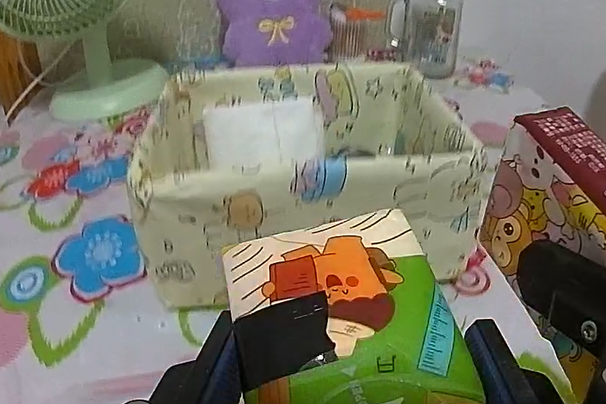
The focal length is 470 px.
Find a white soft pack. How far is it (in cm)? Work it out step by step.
Position in the image: (261, 130)
Opposite edges: (205, 139), (322, 127)
Size in the image = sqrt((322 - 205)^2 + (139 - 127)^2) = 118 px
Physical size ≈ 9.1 cm
Depth = focal length * physical size / size in the image = 470 * 9.1 / 118 = 36.2 cm
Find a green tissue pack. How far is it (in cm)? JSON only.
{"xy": [361, 349], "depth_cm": 10.0}
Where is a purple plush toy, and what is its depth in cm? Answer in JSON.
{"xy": [272, 3], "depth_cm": 54.9}
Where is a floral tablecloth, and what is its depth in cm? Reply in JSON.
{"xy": [43, 280], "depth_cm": 29.1}
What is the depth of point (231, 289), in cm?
11.0
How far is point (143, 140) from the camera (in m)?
0.26
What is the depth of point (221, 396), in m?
0.09
